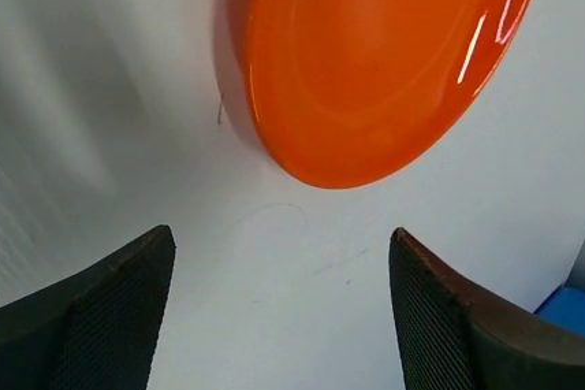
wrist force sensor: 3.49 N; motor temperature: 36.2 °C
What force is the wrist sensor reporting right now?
The wrist force sensor reads 3.49 N.
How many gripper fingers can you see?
Two fingers
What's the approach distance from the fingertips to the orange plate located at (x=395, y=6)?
8.8 cm.
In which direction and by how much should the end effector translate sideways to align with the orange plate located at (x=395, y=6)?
Right: 4.0 cm.
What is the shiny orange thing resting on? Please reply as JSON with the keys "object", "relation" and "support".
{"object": "orange plate", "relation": "on", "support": "pale grey-white surface"}
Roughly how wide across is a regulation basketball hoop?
A regulation basketball hoop is about 46 centimetres (18 inches) across on the inside.
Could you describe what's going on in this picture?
A glossy orange plate, partly cut off by the top edge, rests on a pale, slightly marked surface. Two dark, ridged gripper fingers reach in from the bottom corners. A bit of something blue shows at the right edge.
